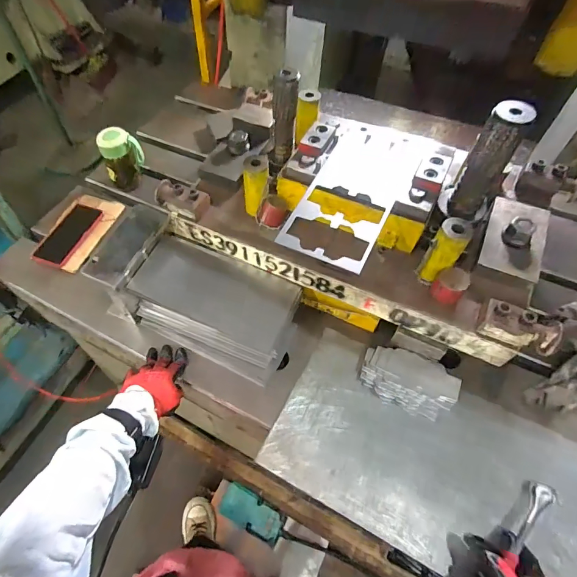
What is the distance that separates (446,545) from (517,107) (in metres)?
0.56

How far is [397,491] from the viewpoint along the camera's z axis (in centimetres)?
55.8

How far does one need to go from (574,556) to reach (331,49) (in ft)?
6.45

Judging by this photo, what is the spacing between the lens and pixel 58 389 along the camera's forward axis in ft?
4.94

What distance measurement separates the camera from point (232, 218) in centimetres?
65.3

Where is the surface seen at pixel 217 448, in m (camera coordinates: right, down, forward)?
(-0.253, 0.561, 1.282)

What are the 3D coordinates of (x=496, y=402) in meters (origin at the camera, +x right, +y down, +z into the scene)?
(0.325, 0.182, 0.636)

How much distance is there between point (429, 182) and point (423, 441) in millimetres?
387

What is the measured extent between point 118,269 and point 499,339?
22.39 inches

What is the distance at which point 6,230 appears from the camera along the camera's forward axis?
994 millimetres

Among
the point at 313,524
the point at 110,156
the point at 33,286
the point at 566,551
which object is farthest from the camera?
the point at 313,524

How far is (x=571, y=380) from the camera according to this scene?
2.167ft

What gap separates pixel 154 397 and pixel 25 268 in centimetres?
48.0

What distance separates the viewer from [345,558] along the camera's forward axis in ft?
4.06

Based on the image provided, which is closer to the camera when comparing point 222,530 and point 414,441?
point 414,441

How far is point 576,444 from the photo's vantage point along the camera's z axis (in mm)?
608

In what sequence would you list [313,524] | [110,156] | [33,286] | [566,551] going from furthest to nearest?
[313,524] > [110,156] > [33,286] > [566,551]

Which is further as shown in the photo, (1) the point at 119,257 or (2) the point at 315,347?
(2) the point at 315,347

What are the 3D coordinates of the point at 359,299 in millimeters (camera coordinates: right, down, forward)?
(106, 19, 602)

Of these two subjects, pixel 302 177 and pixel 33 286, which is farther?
pixel 33 286

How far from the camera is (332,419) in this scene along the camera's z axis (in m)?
0.61

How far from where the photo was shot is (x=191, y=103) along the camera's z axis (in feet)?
3.50

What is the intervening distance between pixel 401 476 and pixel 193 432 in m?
0.90
